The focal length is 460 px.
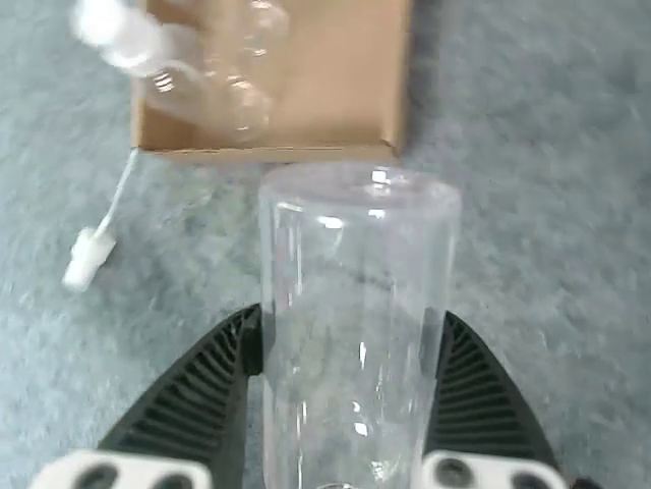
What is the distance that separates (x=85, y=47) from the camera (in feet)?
1.122

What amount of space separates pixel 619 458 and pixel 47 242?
40.4 centimetres

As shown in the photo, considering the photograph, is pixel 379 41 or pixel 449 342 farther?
pixel 379 41

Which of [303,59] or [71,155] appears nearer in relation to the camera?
[303,59]

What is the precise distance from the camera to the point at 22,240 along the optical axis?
1.164ft

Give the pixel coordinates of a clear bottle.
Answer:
(356, 246)

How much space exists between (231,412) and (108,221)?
0.937 ft

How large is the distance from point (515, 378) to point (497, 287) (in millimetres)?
52

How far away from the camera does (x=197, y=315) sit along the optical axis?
1.037 feet

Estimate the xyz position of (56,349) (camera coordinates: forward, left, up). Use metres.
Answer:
(0.345, 0.210, -0.078)

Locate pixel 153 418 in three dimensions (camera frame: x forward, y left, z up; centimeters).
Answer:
(8.7, 3.4, -3.2)

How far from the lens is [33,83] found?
0.355 metres

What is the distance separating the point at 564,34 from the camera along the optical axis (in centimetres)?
26.0

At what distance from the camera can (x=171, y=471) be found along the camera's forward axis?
74 mm

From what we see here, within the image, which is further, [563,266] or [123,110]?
[123,110]

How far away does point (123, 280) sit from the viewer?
331mm

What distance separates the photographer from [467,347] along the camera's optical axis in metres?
0.111

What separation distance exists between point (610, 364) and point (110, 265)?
328mm
